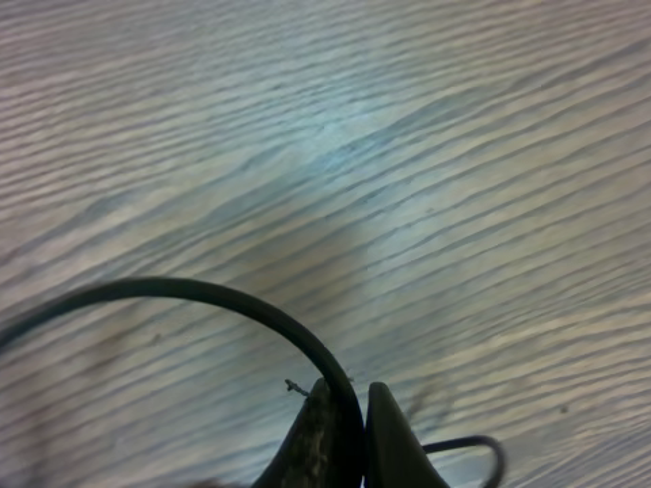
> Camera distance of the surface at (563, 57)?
approx. 8.0 inches
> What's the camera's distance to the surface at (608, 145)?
approx. 8.2 inches
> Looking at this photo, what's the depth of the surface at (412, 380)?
approx. 8.3 inches
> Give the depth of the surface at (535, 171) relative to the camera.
approx. 8.1 inches
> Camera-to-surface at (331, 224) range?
approx. 8.0 inches
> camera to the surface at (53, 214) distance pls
approx. 7.8 inches
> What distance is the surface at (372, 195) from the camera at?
approx. 8.0 inches
